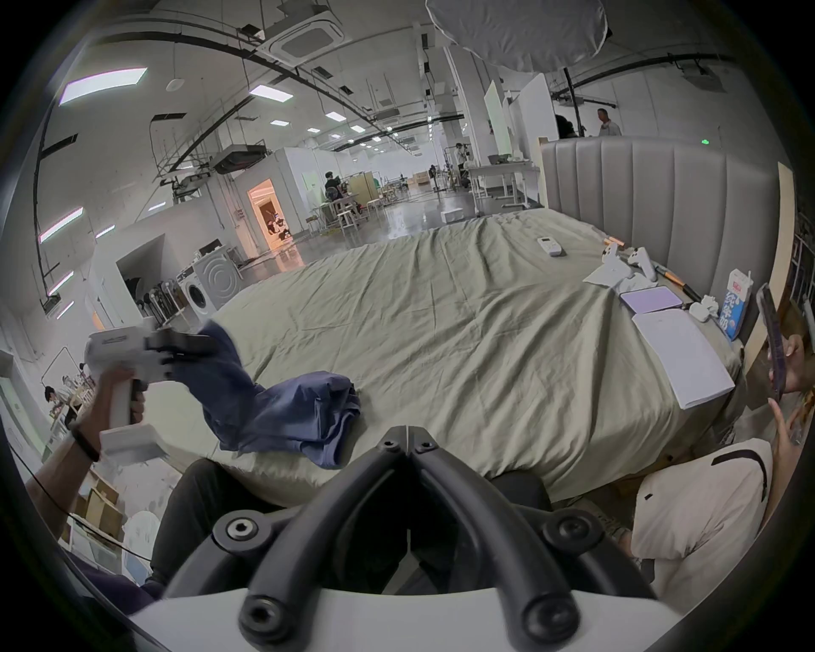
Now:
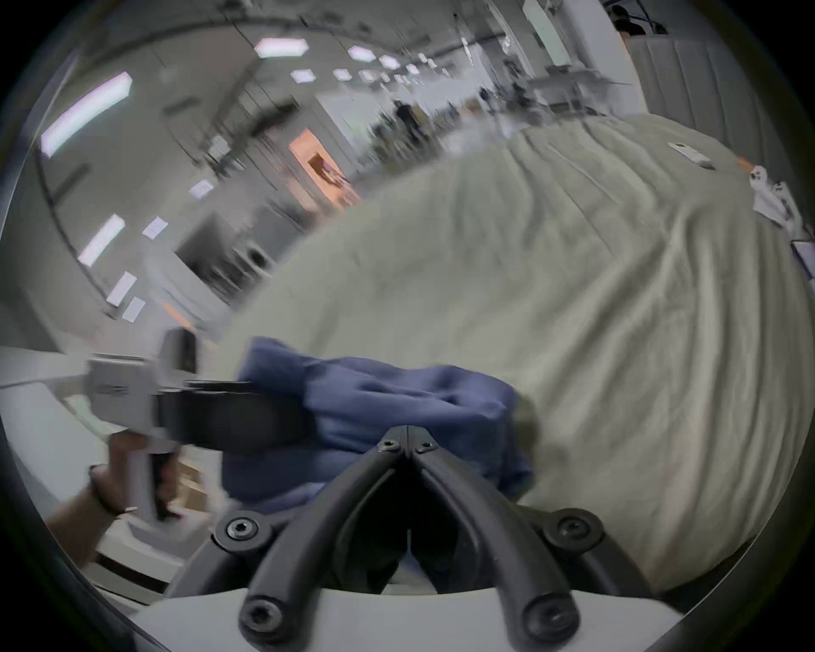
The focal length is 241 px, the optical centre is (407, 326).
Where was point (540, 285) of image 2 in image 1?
[386, 339]
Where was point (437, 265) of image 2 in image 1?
[345, 329]
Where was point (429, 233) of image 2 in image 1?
[347, 311]
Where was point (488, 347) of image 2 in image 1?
[356, 363]
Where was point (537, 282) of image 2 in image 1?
[385, 337]
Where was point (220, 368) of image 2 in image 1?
hidden
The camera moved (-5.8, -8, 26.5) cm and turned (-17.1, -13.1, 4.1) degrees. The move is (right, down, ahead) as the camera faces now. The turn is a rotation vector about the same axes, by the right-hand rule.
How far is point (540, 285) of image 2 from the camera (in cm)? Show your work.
In image 1: (386, 339)
Lens distortion: too large to triangulate
Depth by eye ~ 19.5 cm
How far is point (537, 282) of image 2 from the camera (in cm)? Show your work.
In image 1: (385, 337)
Lens distortion: too large to triangulate
Depth by eye ~ 19.9 cm
